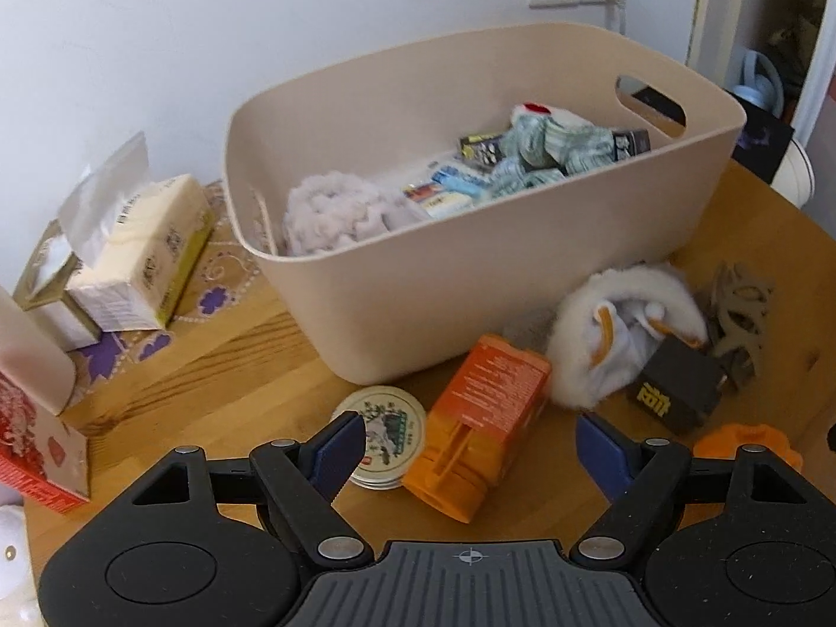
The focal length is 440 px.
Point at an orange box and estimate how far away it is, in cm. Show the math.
Pixel: (488, 406)
Edges: (432, 505), (519, 350)
Apparent size = √((519 − 432)² + (505 − 350)²) = 178 px
True size ≈ 7.9 cm
Distance = focal length × true size / apparent size = 440 × 7.9 / 178 = 19.5 cm
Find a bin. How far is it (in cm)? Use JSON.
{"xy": [386, 307], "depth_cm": 18.3}
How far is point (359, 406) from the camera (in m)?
0.221
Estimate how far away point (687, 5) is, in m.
0.564
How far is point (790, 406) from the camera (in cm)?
22.5
